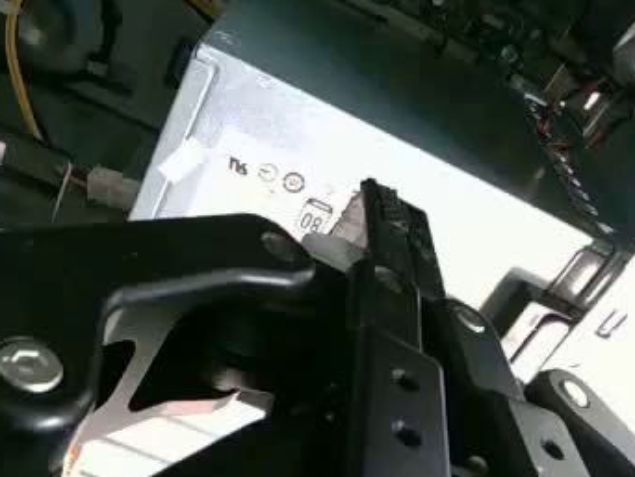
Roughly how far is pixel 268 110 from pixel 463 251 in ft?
0.24

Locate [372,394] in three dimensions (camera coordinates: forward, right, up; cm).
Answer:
(8.7, 0.7, -1.9)

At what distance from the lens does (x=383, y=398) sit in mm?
87

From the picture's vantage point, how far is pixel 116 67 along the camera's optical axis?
36.2 cm

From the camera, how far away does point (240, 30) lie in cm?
23.0

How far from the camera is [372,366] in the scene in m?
0.09

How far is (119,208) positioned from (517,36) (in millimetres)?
191

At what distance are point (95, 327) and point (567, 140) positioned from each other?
0.25 meters

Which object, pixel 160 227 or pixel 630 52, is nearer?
pixel 160 227

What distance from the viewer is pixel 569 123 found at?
30.1cm

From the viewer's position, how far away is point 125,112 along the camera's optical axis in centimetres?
37.3

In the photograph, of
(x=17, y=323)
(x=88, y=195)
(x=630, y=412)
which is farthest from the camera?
(x=630, y=412)

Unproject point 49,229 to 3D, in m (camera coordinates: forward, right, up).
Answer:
(0.097, -0.035, 0.001)

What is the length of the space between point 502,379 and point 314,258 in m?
0.04

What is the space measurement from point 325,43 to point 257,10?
0.03 m

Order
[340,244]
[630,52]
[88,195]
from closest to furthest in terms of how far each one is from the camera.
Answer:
[340,244], [630,52], [88,195]

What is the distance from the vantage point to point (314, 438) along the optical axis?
8.9 centimetres

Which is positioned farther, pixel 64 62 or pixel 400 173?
pixel 64 62

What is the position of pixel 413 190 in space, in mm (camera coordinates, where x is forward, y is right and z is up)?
(220, 29, 14)

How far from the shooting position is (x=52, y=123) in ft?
1.13

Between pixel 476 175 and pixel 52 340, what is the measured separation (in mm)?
162

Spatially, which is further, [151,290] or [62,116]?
[62,116]

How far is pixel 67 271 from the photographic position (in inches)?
3.55
